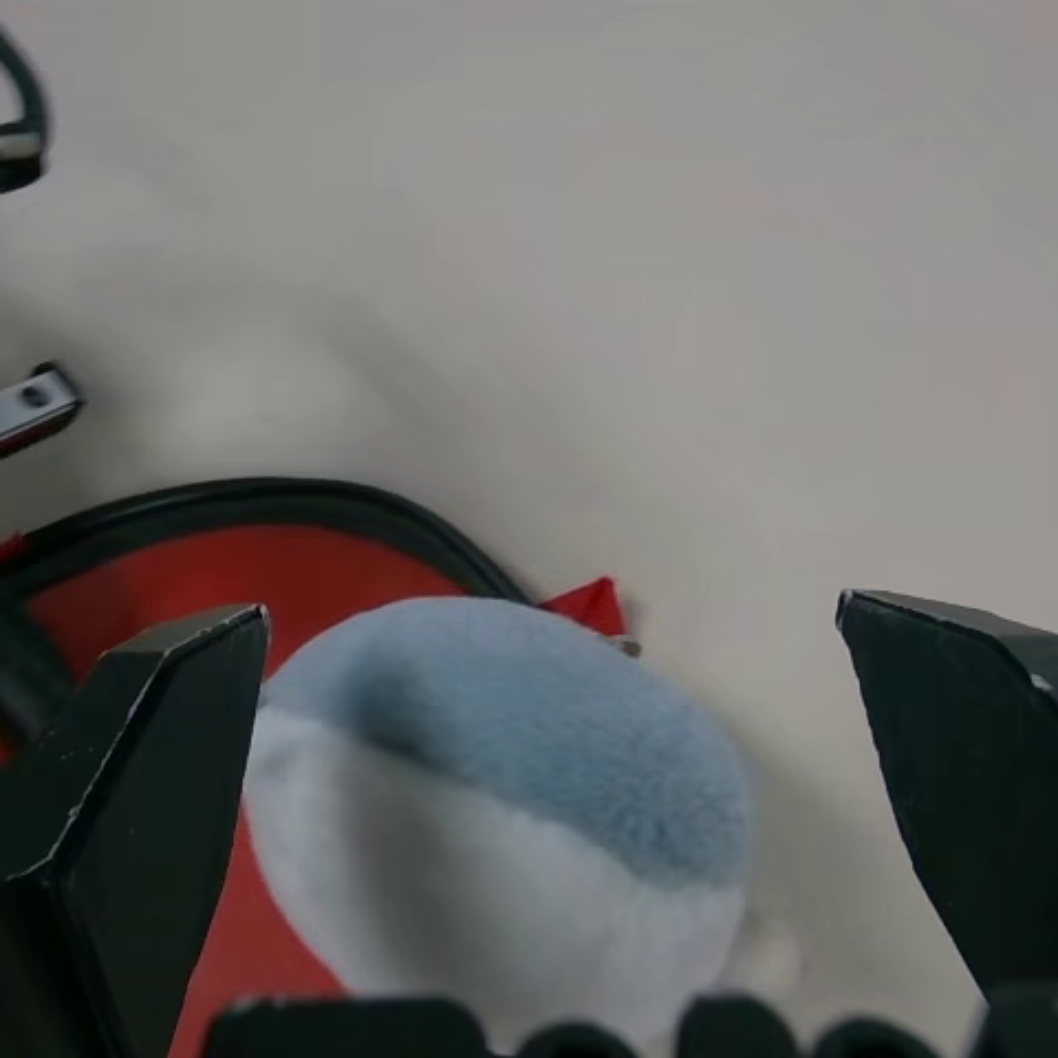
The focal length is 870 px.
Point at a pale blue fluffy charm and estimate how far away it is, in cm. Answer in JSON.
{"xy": [499, 816], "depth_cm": 11.3}
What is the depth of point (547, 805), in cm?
11.3
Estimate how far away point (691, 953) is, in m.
0.11
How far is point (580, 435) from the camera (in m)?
0.26
